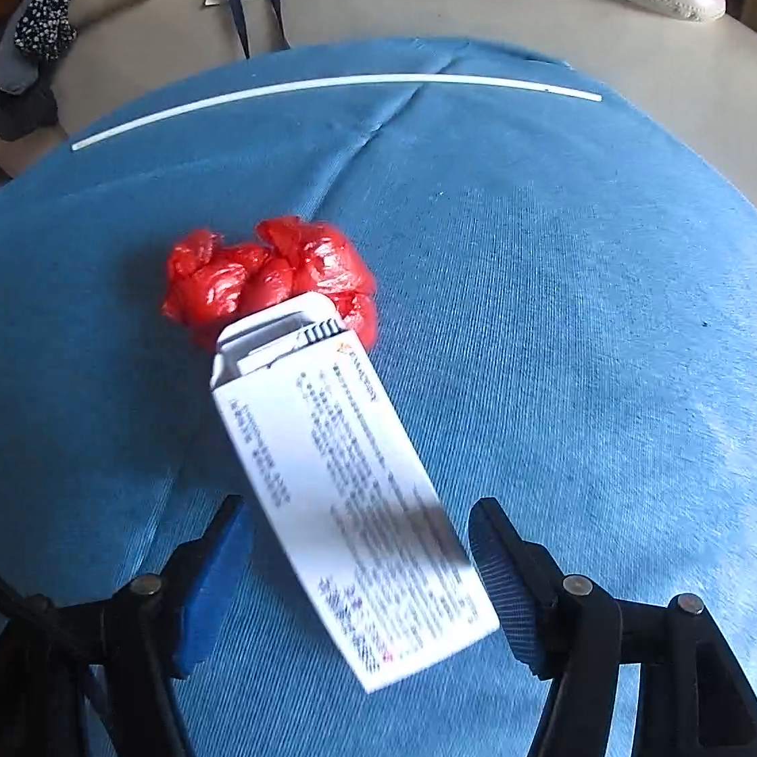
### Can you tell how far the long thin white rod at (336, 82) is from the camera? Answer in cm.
30.6 centimetres

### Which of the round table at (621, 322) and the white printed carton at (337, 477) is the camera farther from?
The round table

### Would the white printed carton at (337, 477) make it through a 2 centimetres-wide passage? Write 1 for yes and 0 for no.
0

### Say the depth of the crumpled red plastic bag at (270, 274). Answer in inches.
5.4 inches

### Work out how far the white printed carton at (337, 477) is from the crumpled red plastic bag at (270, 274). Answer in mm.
72 millimetres

